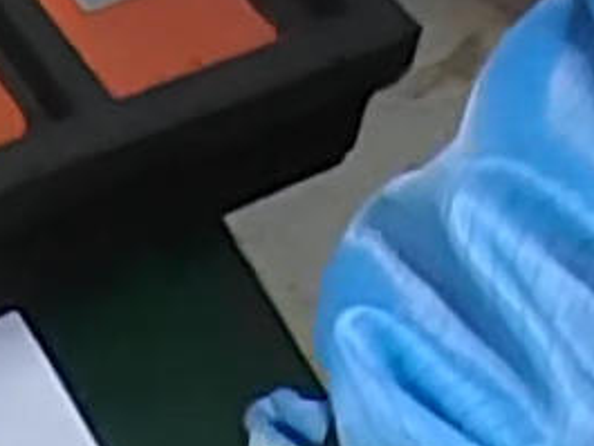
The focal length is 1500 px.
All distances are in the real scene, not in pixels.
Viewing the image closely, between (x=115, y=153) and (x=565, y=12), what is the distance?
0.627ft

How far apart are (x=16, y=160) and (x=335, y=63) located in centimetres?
12.4

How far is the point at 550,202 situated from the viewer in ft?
0.951

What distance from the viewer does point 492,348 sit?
0.967 feet

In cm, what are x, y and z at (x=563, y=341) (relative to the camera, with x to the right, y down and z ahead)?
(4.9, 2.2, 29.0)

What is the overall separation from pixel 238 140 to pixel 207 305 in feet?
0.254

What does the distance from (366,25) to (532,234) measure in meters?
0.260

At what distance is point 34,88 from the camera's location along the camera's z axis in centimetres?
51.6

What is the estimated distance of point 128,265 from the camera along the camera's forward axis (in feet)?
1.912

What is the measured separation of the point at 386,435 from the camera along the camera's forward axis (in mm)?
278

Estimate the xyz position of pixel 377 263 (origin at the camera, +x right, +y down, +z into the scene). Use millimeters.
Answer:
(17, 9, 326)

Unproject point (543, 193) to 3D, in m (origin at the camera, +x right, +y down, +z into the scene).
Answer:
(0.046, -0.006, 0.290)

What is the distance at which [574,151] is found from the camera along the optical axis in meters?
0.298

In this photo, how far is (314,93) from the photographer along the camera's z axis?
1.781 ft

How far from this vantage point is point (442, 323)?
0.307 metres

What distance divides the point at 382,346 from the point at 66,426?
270 millimetres

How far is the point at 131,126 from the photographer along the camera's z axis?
1.628ft
